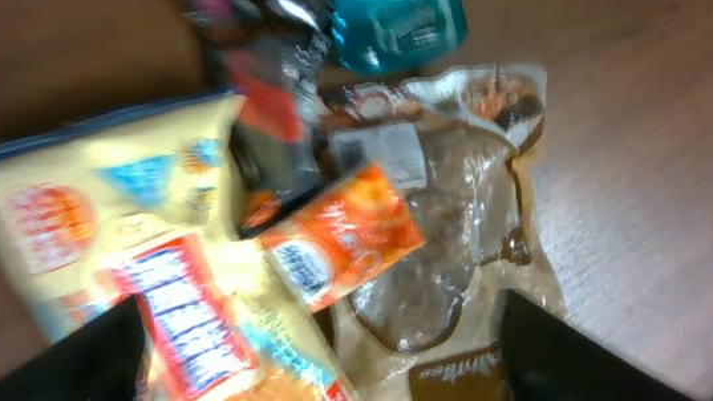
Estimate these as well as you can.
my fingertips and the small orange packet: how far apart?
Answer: 12.9 cm away.
